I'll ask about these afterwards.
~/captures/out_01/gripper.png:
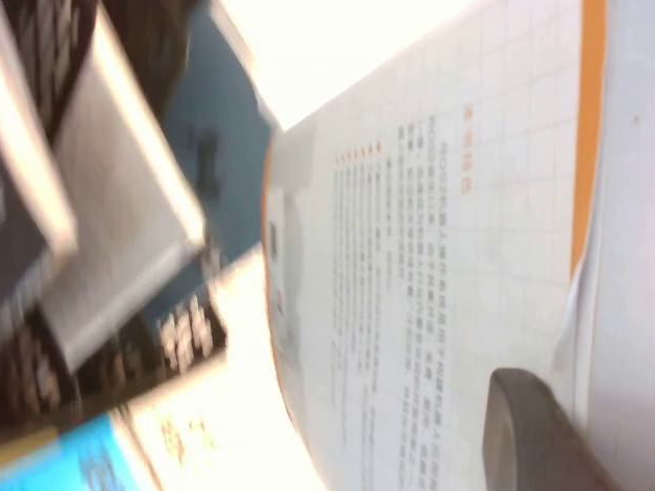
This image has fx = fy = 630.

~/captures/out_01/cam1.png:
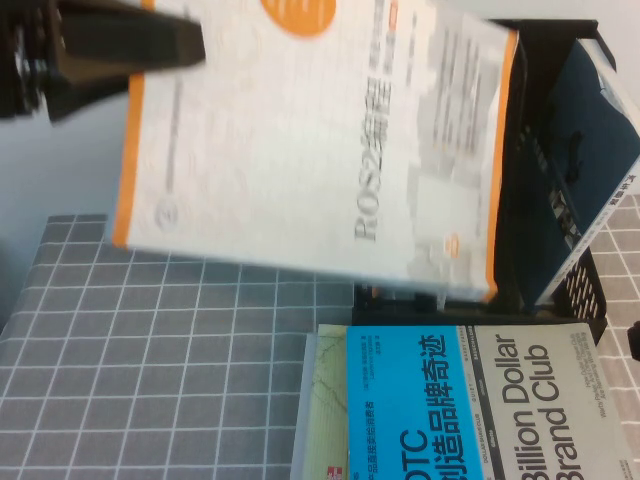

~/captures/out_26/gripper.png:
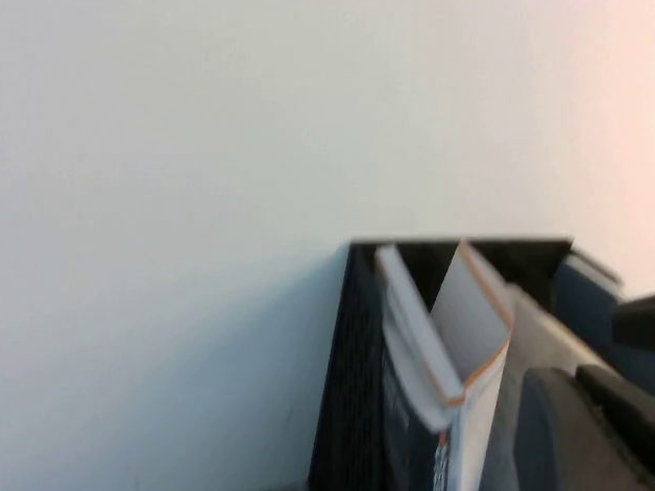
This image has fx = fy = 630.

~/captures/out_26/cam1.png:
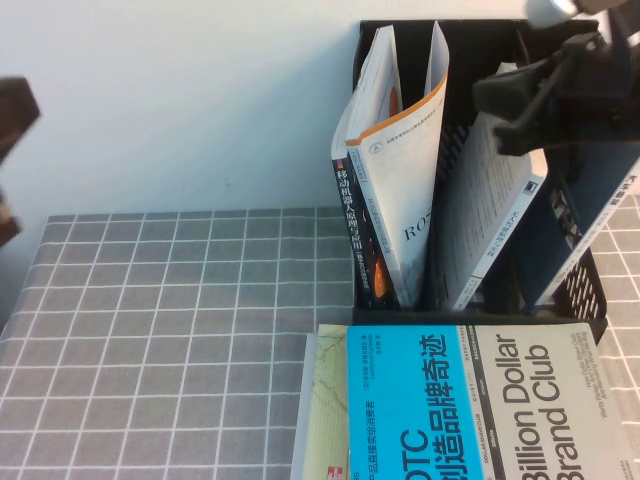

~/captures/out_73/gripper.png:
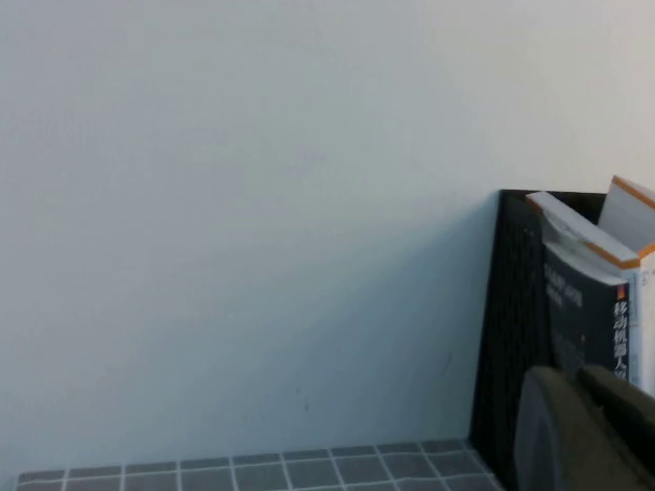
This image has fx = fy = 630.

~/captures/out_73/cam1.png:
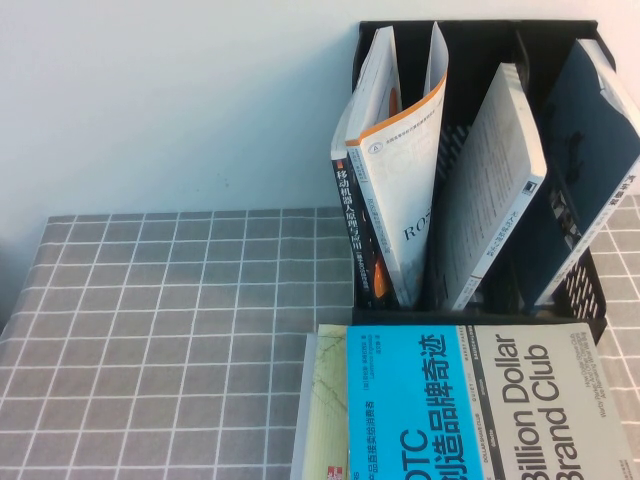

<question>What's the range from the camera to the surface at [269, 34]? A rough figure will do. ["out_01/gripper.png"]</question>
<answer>63cm.</answer>
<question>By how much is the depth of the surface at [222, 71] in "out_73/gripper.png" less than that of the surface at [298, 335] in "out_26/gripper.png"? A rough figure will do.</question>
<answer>9cm.</answer>
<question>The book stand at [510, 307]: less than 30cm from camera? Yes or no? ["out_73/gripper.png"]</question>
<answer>No.</answer>
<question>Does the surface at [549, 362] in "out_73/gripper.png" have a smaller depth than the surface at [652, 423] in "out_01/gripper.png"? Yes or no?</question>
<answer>No.</answer>
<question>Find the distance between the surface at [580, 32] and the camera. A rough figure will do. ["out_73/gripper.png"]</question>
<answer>61cm.</answer>
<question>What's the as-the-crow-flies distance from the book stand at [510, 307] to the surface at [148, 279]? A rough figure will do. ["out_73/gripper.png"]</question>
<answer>34cm.</answer>
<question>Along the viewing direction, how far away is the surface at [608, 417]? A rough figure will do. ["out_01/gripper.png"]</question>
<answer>10cm.</answer>
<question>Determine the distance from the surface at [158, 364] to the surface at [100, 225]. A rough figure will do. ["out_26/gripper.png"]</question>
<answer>14cm.</answer>
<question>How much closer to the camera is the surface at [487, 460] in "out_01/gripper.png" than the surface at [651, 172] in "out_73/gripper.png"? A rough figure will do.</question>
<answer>56cm.</answer>
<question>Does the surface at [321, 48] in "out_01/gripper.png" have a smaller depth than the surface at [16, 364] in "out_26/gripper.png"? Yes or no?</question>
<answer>No.</answer>
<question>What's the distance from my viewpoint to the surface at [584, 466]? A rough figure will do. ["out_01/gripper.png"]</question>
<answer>8cm.</answer>
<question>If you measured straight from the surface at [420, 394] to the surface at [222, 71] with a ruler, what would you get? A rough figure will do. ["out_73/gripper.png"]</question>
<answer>38cm.</answer>
